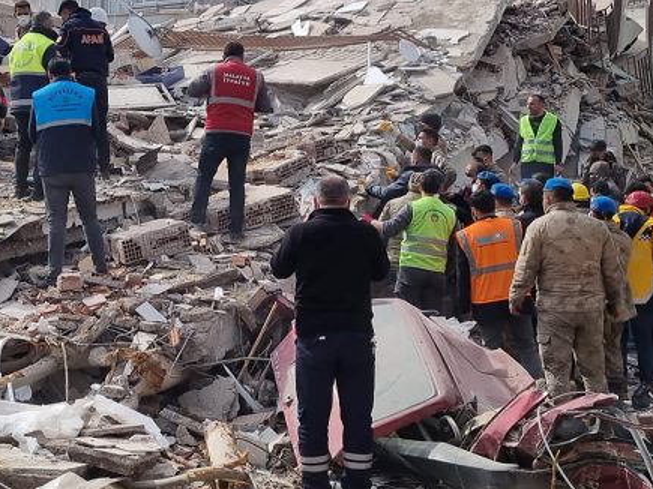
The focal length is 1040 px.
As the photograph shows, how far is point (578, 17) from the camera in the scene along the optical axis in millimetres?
17920

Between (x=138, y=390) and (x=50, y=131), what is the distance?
2.23m

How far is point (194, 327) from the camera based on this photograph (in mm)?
7154

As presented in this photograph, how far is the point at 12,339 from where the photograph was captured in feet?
22.7

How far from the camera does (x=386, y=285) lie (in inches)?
357

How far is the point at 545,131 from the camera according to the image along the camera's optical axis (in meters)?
11.2

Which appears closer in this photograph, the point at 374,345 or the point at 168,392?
the point at 374,345

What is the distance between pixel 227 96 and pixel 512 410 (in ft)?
13.7

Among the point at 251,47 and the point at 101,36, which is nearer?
the point at 101,36

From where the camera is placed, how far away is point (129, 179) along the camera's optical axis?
10.2m

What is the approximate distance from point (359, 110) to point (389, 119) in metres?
0.64

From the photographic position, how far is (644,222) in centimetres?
907

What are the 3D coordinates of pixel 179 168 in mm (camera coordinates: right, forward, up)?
(-1519, 10629, 786)

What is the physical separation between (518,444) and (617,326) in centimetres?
278

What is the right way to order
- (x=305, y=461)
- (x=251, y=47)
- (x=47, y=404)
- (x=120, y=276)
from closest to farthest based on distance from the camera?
1. (x=305, y=461)
2. (x=47, y=404)
3. (x=120, y=276)
4. (x=251, y=47)

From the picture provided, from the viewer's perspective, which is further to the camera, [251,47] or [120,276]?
[251,47]

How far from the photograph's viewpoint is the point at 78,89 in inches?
308

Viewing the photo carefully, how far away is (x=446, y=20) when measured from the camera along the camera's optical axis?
54.4 ft

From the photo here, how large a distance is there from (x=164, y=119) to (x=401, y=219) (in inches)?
193

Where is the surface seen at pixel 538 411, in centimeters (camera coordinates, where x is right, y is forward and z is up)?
(105, 544, -84)

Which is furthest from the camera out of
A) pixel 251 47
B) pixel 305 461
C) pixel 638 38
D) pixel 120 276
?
pixel 638 38

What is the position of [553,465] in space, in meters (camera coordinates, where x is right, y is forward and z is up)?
(1.06, 5.16, -1.05)

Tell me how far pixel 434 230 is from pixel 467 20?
9.09m
